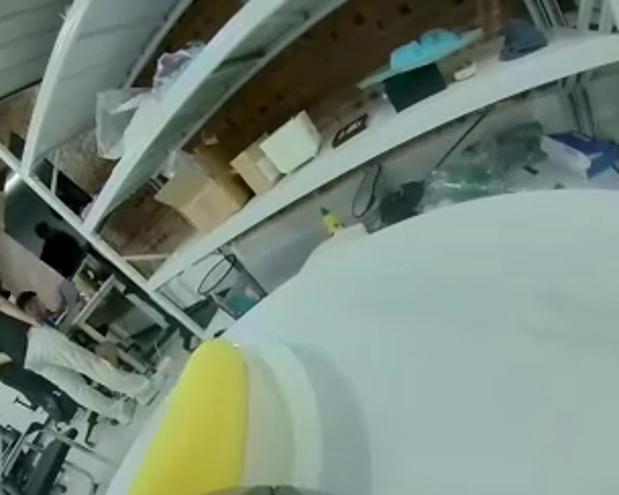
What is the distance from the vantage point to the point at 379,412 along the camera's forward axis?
0.123m

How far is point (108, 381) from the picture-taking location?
150.3cm

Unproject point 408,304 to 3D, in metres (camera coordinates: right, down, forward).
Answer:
(0.057, 0.031, 0.171)

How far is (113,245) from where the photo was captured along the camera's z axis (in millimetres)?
2173

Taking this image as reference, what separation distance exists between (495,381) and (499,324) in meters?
0.029

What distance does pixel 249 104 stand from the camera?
137.5cm

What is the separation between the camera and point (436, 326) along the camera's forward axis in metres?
0.146

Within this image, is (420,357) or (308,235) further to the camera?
(308,235)

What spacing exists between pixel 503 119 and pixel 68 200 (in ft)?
6.110

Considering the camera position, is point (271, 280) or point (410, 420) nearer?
point (410, 420)

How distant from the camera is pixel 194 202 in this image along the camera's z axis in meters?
1.074

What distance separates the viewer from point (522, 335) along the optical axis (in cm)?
11.6

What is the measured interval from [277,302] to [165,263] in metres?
1.329

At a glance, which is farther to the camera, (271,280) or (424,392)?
(271,280)

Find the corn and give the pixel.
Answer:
[184, 430]

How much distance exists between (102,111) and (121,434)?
74.81 inches

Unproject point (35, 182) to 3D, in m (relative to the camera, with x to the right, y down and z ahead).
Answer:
(-1.194, -0.374, 1.115)

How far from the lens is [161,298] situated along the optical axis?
140.7cm
